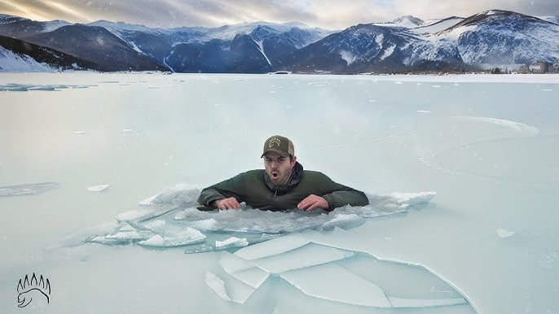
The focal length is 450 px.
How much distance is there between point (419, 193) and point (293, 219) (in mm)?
1725

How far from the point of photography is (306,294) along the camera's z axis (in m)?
2.81

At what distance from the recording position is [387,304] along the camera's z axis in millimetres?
2662

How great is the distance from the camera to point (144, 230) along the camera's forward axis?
4.05 metres

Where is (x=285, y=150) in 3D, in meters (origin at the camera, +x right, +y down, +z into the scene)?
(0.06, -0.06, 4.15)

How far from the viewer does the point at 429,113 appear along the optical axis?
15.3 meters

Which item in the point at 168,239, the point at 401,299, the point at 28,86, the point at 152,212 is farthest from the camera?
the point at 28,86

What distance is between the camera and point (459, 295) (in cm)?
283

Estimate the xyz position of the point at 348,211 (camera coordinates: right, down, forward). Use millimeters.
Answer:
(690, 551, 4504)

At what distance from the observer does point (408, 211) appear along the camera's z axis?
4.72 meters

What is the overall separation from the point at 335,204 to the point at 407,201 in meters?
0.94

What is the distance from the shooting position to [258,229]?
4012 mm

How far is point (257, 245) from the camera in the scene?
11.9ft

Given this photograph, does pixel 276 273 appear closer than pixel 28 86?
Yes

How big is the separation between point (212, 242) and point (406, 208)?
2179mm

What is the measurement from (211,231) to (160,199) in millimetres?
1217

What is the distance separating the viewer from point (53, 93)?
2747 centimetres

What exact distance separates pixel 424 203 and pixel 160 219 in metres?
2.85

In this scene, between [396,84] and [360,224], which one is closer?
[360,224]

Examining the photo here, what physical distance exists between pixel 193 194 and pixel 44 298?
2.58 meters

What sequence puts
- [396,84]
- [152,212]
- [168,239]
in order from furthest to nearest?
[396,84]
[152,212]
[168,239]

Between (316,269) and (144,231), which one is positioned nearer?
(316,269)

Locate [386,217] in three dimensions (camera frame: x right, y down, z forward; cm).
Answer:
(108, 61, 452)
